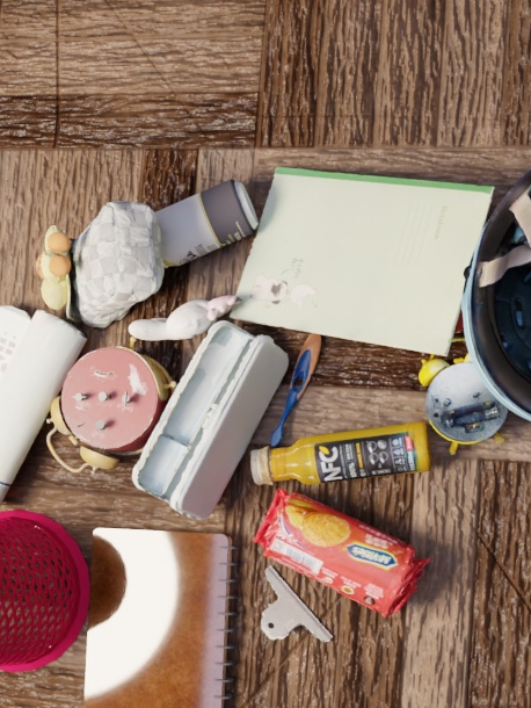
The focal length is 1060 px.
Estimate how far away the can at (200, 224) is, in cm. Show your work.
Edges: (160, 242), (252, 203)
Actual span ~ 11.1 cm
Span in the image = sqrt((252 - 160)**2 + (242 - 203)**2) = 100 px
Depth = focal length * actual span / span in the image = 1060 * 11.1 / 100 = 117.7 cm
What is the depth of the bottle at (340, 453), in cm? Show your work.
Edges: (250, 466), (428, 445)
Actual span ~ 18.9 cm
Span in the image = sqrt((428 - 250)**2 + (466 - 445)**2) = 179 px
Depth = focal length * actual span / span in the image = 1060 * 18.9 / 179 = 111.9 cm
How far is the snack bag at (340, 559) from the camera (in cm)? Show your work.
Edges: (264, 516), (415, 589)
Actual span ~ 17.4 cm
Span in the image = sqrt((415 - 264)**2 + (589 - 516)**2) = 168 px
Depth = focal length * actual span / span in the image = 1060 * 17.4 / 168 = 109.8 cm
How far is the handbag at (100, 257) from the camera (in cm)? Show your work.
Edges: (36, 264), (164, 264)
Actual span ~ 13.7 cm
Span in the image = 164 - 36 = 128 px
Depth = focal length * actual span / span in the image = 1060 * 13.7 / 128 = 113.5 cm
